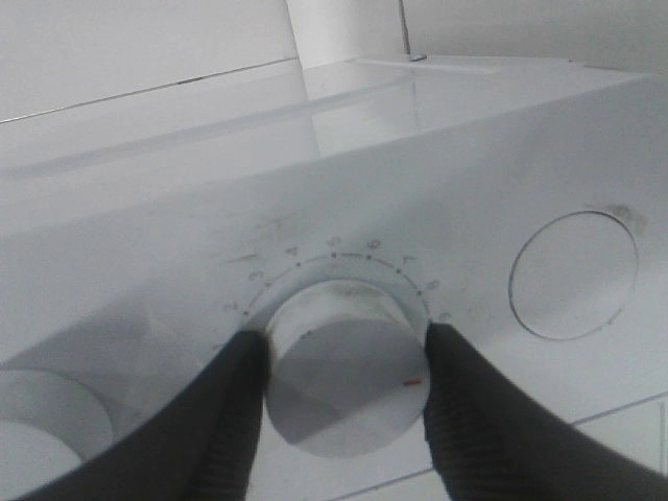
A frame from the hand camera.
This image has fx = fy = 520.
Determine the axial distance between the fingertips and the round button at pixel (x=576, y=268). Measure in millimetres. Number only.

15

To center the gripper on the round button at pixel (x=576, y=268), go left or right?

right

